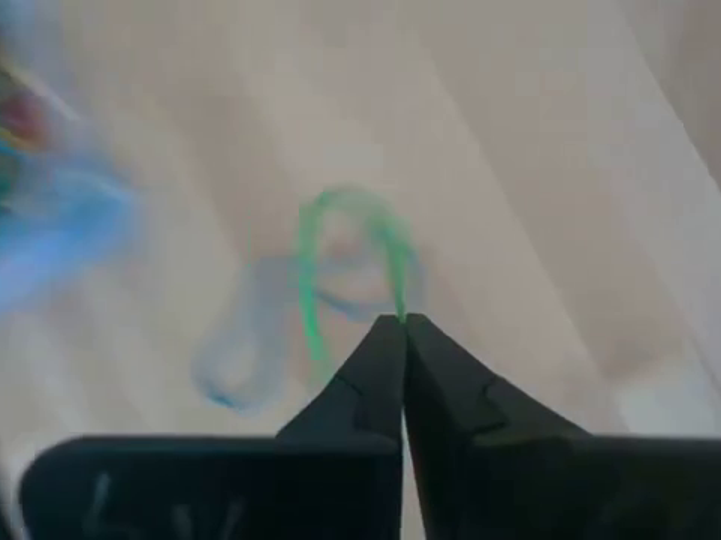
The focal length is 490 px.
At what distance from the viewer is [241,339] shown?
0.25m

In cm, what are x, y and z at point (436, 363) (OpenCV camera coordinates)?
(1.3, 1.6, 8.4)

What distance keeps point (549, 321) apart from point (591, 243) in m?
0.04

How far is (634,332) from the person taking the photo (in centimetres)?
23.6

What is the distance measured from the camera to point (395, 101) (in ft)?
0.81

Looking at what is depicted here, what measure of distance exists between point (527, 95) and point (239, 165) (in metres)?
0.15

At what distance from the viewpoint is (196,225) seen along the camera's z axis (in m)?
0.25

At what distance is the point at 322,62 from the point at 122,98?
0.359 feet

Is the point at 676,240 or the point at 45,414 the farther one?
the point at 45,414

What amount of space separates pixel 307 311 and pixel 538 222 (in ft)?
0.40

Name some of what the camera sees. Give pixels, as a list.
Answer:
- green rubber band (346, 251)

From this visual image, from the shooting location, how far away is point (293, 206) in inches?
9.82

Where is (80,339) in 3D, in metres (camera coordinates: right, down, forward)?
(-0.150, 0.037, 0.256)

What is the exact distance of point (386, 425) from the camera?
0.210 feet

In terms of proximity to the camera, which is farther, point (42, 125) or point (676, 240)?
point (42, 125)

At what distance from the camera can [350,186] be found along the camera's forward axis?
0.25m

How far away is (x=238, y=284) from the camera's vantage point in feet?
0.82
